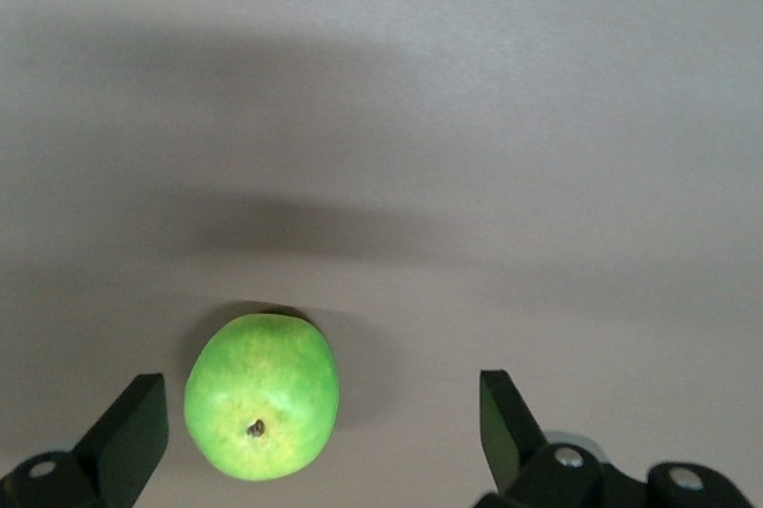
1. gripper pushed 3.5 centimeters where it points... still short of the green apple at pixel 262,397? Return JSON.
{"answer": true}
2. Could you tell me the side and height adjustment to line the gripper up with the green apple at pixel 262,397 (cm)? Return JSON. Positive means right and up.
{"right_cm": -3.3, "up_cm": -4.8}
